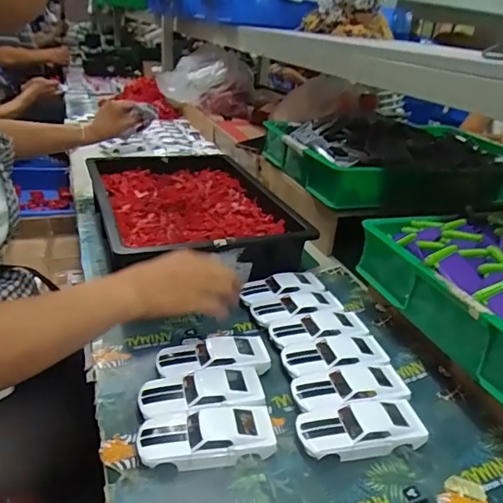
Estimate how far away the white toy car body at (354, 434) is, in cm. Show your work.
Edge pixels: (298, 439), (420, 419)
Real size ≈ 12.8 cm
Apparent size = sqrt((420 - 298)^2 + (439 - 419)^2) = 124 px
Focal length ≈ 460 px
Distance = focal length * real size / apparent size = 460 * 12.8 / 124 = 47.5 cm
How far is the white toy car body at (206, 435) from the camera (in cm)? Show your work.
Edge pixels: (135, 446), (273, 428)
Real size ≈ 13.8 cm
Apparent size = sqrt((273 - 135)^2 + (446 - 428)^2) = 139 px
Distance = focal length * real size / apparent size = 460 * 13.8 / 139 = 45.7 cm
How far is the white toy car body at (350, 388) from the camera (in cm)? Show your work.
Edge pixels: (291, 393), (402, 379)
Real size ≈ 12.7 cm
Apparent size = sqrt((402 - 291)^2 + (393 - 379)^2) = 112 px
Distance = focal length * real size / apparent size = 460 * 12.7 / 112 = 52.2 cm
